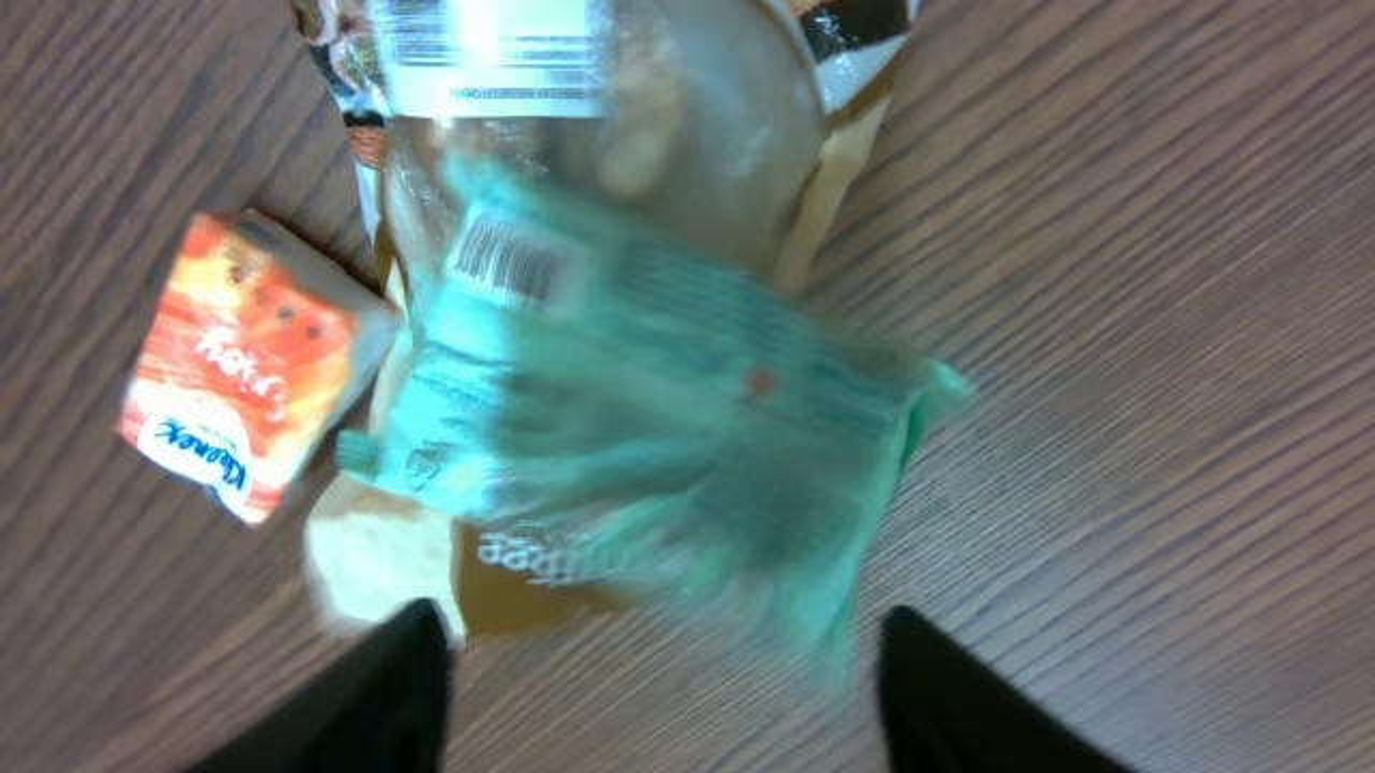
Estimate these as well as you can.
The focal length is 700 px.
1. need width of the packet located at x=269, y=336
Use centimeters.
roughly 5.4 centimeters
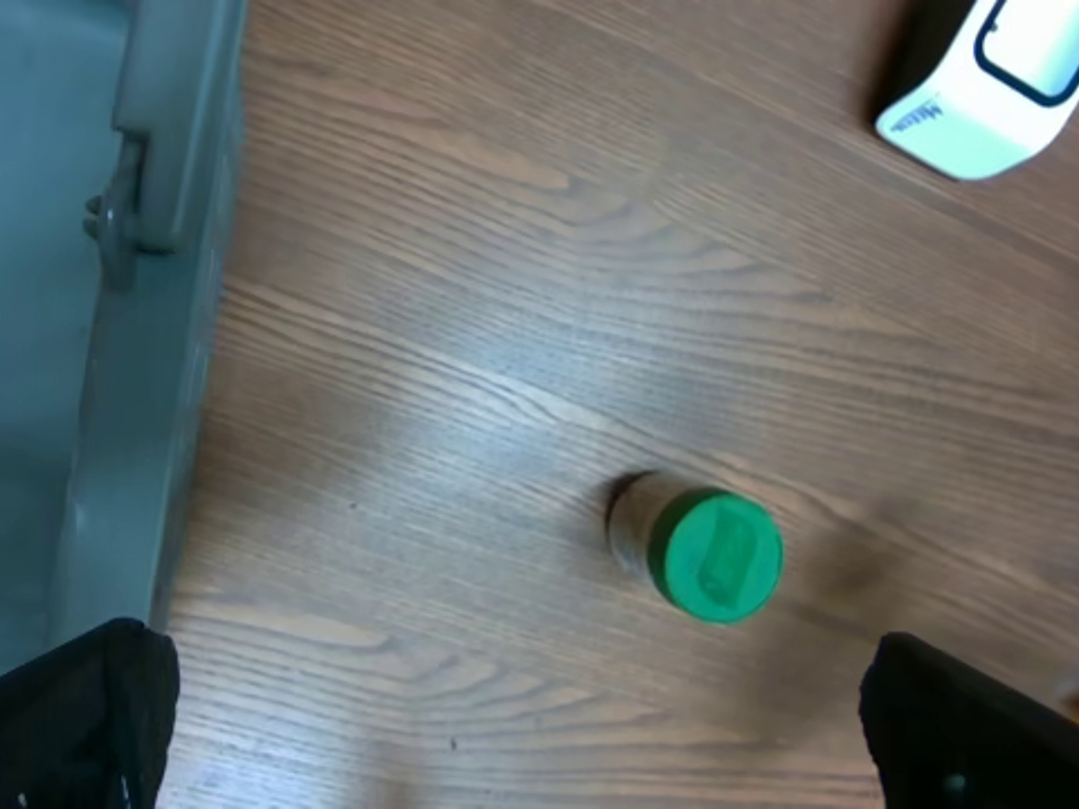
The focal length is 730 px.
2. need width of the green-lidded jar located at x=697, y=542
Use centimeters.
roughly 6.0 centimeters
